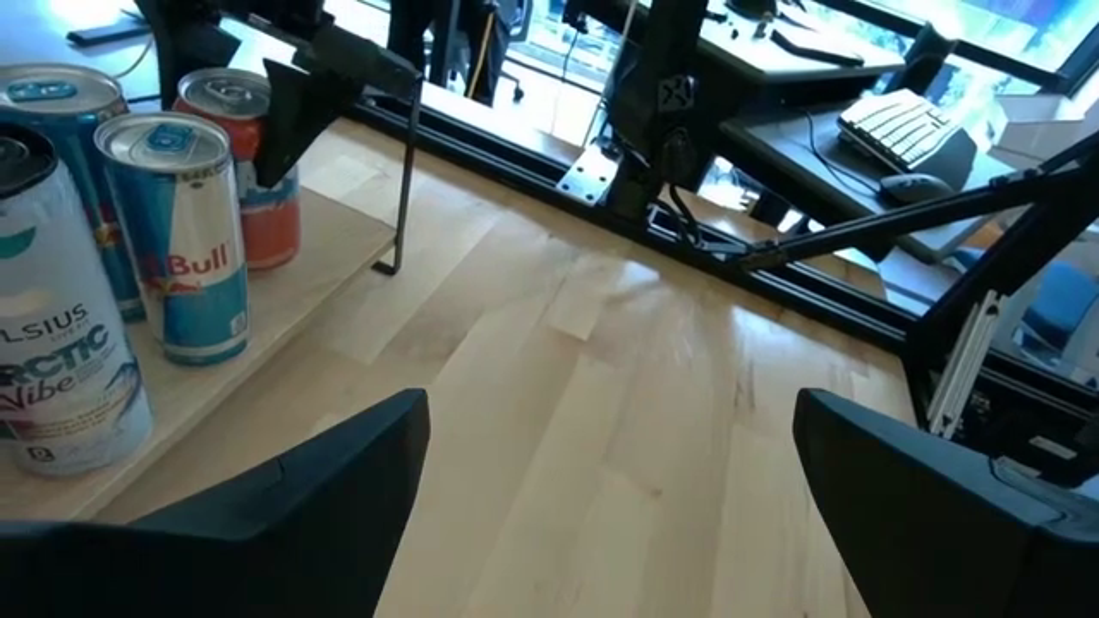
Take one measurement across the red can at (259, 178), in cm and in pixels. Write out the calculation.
Physical size ≈ 12.3 cm
Endpoints: (208, 68), (294, 253)
Apparent size = sqrt((294 - 208)^2 + (253 - 68)^2) = 204 px
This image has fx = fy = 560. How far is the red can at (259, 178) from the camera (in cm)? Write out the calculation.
Distance = focal length * physical size / apparent size = 560 * 12.3 / 204 = 33.8 cm
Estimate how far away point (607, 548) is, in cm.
36.1
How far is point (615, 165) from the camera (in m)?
0.719
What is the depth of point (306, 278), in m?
0.401
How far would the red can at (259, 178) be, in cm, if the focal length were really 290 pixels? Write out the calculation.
Distance = focal length * physical size / apparent size = 290 * 12.3 / 204 = 17.5 cm
